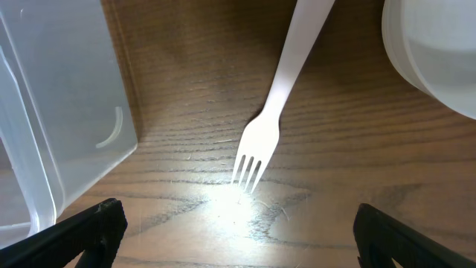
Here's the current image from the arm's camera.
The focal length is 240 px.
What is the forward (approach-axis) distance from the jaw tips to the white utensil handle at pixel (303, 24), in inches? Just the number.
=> 3.6
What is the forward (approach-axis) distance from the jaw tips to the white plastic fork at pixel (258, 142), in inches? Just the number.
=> 3.3
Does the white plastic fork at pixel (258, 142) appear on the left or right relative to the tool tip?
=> right
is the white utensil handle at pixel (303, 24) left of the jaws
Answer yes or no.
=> no
